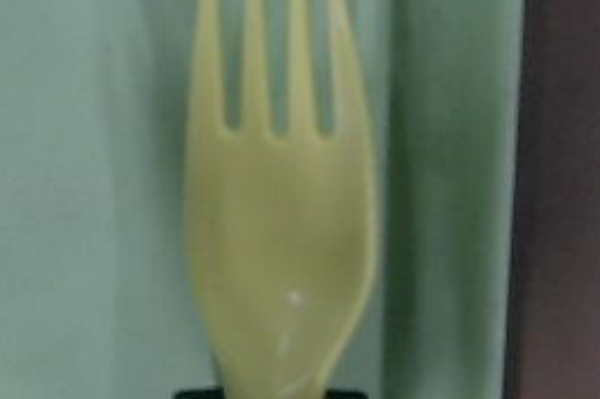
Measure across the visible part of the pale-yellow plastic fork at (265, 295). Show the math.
Physical size ~ 2.3 cm
Edge pixels: (197, 295), (367, 295)
Size in pixels = 367 - 197 = 170 px
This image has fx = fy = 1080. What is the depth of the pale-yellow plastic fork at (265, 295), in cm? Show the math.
Depth = focal length * physical size / size in pixels = 1080 * 2.3 / 170 = 14.6 cm
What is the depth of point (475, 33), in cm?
14.6
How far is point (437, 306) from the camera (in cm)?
15.8
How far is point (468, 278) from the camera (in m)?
0.155
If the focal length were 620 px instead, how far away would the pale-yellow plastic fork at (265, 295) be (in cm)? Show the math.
Depth = focal length * physical size / size in pixels = 620 * 2.3 / 170 = 8.4 cm
